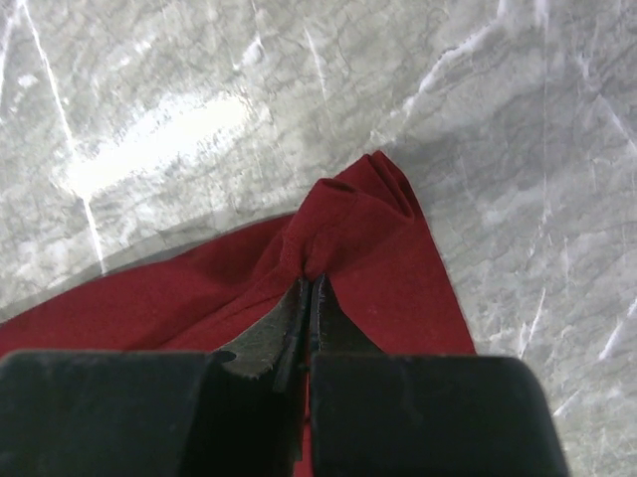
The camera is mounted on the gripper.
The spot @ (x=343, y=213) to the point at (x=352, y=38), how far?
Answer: Somewhere around 7.6cm.
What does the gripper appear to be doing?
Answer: It seems to be pinching a piece of cloth, perhaps to lift or fold it.
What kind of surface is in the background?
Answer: A shiny grey marble-patterned surface
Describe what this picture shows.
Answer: A black gripper's jaws meet at a bunched-up part of a dark red cloth lying on a grey marbled surface.
